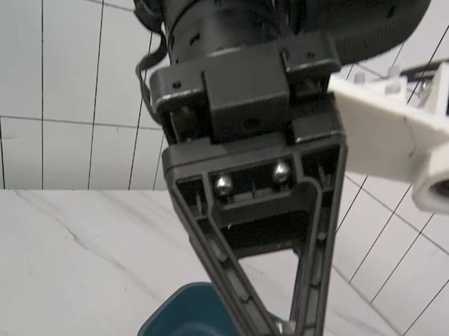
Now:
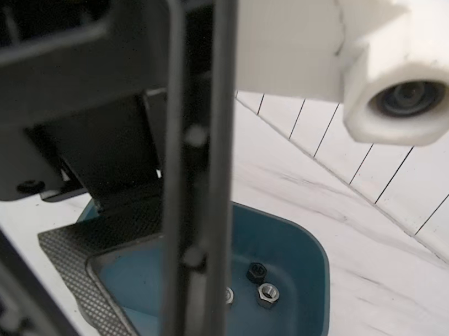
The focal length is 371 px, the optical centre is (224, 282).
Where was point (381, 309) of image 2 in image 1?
out of view
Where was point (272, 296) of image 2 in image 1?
out of view
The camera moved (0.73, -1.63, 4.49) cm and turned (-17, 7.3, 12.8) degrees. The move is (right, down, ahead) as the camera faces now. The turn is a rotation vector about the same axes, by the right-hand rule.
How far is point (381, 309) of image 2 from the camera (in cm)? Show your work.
In image 1: out of view, so can't triangulate
Depth ~ 45.4 cm
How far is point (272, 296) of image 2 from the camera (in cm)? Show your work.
In image 1: out of view, so can't triangulate
Depth ~ 41.8 cm
